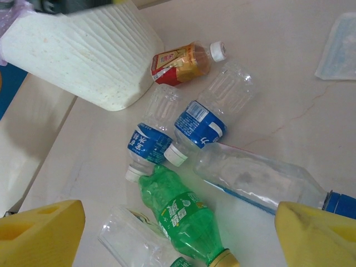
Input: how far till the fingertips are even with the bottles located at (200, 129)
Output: Roughly 7.3 in.
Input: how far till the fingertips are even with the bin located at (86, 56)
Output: Roughly 12.3 in.
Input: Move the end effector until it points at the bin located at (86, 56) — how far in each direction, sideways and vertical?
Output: Left: 6.1 in, then up: 1.0 in.
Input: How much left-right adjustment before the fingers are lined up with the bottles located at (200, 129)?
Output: Right: 1.1 in.
